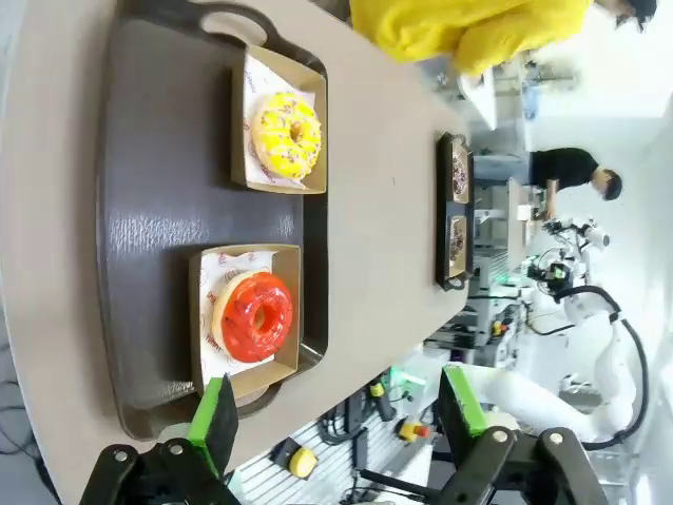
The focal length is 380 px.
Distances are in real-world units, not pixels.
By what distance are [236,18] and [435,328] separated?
804 millimetres

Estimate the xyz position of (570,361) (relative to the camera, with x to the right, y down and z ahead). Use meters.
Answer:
(2.432, 1.120, 3.348)

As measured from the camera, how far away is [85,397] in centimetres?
24.4

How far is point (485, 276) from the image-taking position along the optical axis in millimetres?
2449

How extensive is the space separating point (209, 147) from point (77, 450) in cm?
30.2

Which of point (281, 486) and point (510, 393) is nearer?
point (281, 486)

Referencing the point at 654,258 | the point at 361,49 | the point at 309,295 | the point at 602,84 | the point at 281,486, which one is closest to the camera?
the point at 309,295

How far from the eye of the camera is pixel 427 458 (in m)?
1.301

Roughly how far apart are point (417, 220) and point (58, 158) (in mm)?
673

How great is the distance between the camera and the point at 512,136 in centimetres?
368.3

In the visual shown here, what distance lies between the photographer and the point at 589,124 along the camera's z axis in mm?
3512

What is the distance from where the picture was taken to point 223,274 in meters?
0.359

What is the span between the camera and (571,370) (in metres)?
3.330

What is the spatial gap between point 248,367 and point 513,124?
4075 mm

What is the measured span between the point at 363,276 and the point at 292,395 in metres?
0.225

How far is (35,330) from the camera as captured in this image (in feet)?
0.698

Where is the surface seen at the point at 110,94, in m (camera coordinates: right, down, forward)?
(-0.185, -0.130, 0.256)

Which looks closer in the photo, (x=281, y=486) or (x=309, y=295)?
(x=309, y=295)

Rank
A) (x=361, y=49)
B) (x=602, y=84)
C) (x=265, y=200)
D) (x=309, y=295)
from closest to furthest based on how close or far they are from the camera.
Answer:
(x=265, y=200)
(x=309, y=295)
(x=361, y=49)
(x=602, y=84)

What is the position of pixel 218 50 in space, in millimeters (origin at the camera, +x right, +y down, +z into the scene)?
(-122, -210, 345)

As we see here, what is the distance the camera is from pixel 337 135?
1.725ft

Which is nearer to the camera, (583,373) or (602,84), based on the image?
(583,373)

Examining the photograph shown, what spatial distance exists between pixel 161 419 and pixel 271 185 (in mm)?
260
